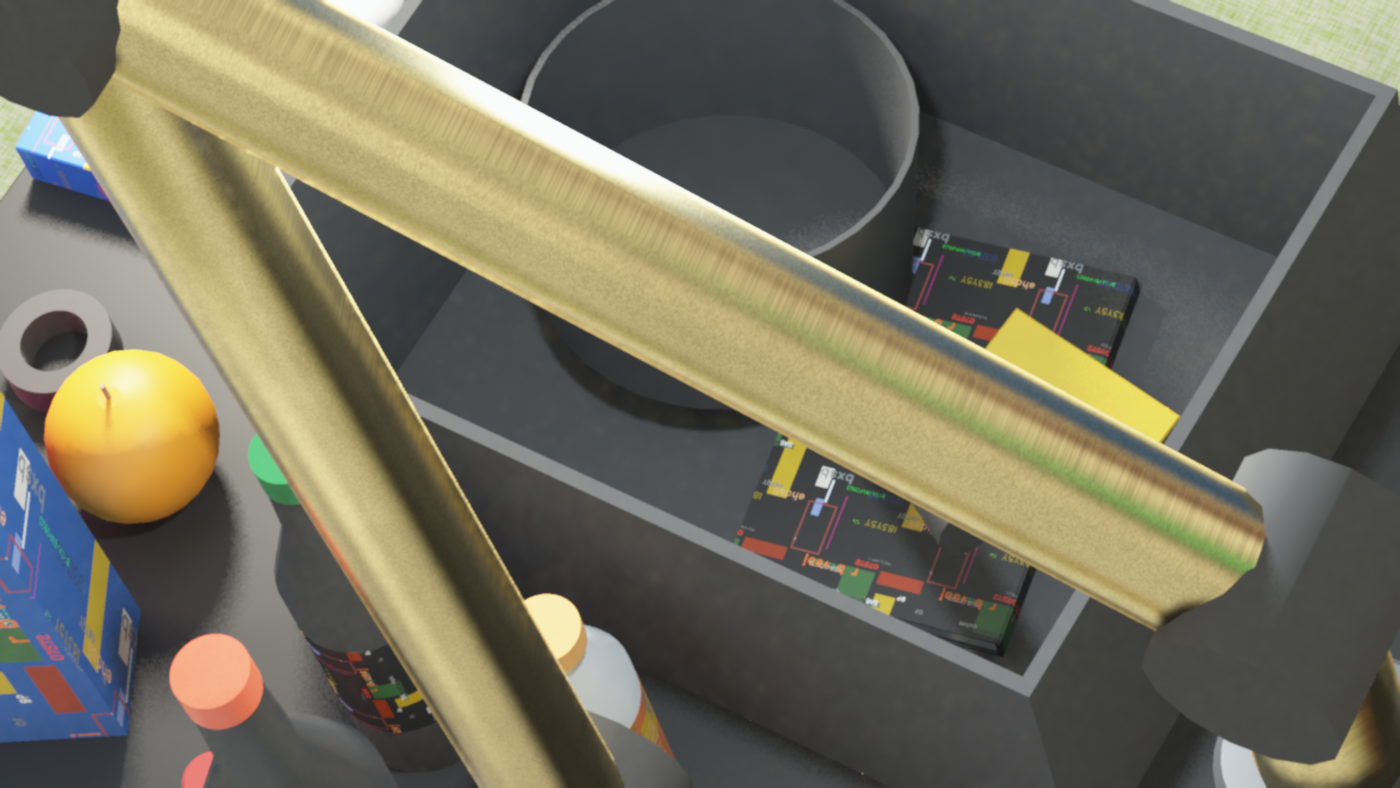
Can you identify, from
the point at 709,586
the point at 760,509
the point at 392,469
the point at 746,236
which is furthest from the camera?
the point at 760,509

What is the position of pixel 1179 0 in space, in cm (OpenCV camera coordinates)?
(33.4, -27.4, 326.2)

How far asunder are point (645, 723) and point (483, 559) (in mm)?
322

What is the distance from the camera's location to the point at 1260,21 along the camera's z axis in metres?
3.240

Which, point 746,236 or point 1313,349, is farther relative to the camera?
point 1313,349

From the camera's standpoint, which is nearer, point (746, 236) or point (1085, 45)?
point (746, 236)

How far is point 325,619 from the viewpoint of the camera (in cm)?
187.5

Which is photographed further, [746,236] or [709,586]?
[709,586]

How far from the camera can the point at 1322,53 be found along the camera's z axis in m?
3.218

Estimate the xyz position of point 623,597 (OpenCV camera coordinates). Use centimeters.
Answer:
(-3.2, 8.4, 193.3)

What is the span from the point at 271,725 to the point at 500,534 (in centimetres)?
25.7

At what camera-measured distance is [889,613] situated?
1971 mm

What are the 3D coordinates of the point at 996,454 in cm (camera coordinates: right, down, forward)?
(8.3, 1.7, 131.3)

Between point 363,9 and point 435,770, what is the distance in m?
0.373

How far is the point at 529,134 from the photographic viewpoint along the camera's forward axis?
4.272 ft

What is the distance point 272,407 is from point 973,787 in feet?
1.692

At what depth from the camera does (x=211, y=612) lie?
2.053 metres

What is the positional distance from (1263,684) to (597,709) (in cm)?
57.9

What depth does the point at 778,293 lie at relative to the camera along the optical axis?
130.7 centimetres

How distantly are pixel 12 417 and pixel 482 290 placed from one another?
10.87 inches

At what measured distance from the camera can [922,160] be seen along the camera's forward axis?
2096 millimetres

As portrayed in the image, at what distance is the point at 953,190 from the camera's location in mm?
2085

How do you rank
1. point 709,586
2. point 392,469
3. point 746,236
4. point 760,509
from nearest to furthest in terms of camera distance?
point 746,236 → point 392,469 → point 709,586 → point 760,509
